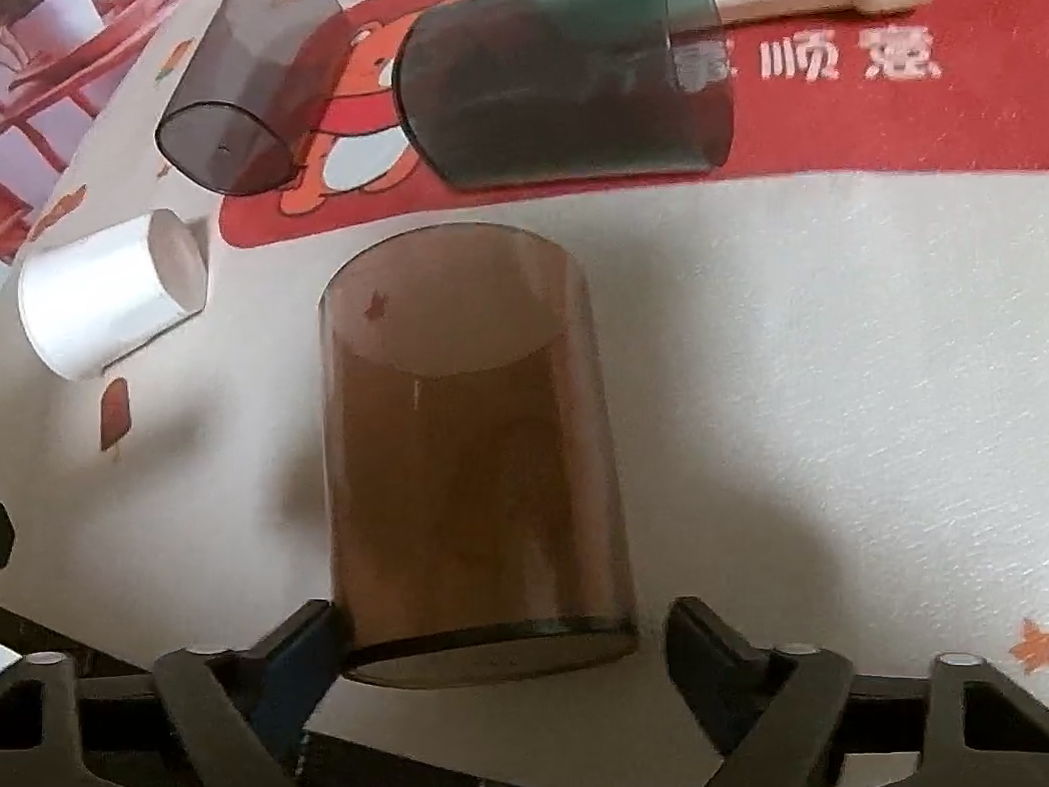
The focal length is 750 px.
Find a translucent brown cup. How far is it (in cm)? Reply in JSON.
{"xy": [473, 459], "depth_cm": 12.4}
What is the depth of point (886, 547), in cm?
15.4
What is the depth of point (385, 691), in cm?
19.2
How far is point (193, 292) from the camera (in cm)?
28.8
